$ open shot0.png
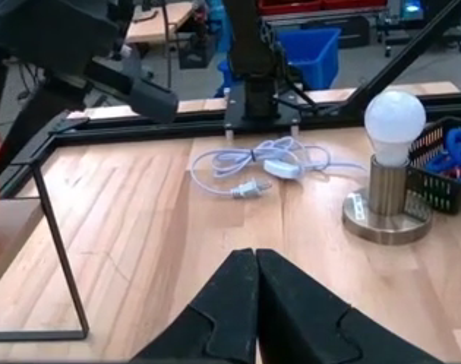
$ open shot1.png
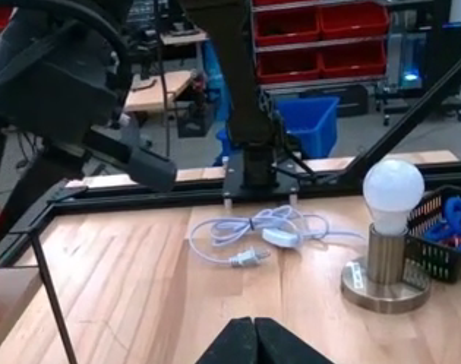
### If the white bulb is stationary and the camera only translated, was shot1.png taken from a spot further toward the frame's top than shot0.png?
yes

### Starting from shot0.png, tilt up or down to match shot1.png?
up

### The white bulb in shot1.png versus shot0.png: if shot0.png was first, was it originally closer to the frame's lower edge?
no

